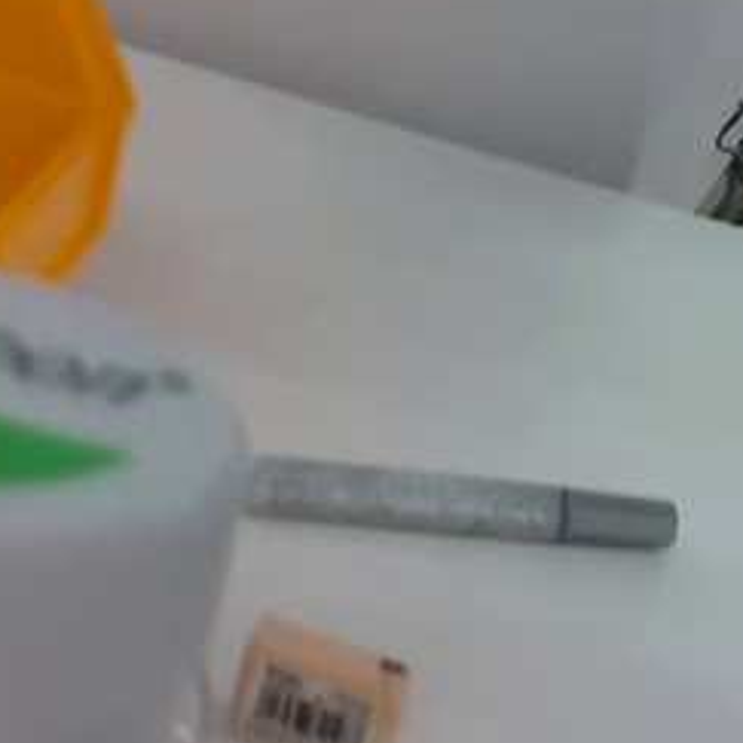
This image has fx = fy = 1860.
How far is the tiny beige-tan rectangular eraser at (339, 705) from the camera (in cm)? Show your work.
Actual span ≈ 3.4 cm
Edges: (238, 670), (400, 727)
Span in the image = √((400 − 238)² + (727 − 670)²) = 172 px
Distance = focal length × actual span / span in the image = 1860 × 3.4 / 172 = 36.8 cm
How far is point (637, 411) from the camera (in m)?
0.569
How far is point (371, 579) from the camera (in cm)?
43.8
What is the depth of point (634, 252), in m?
0.702
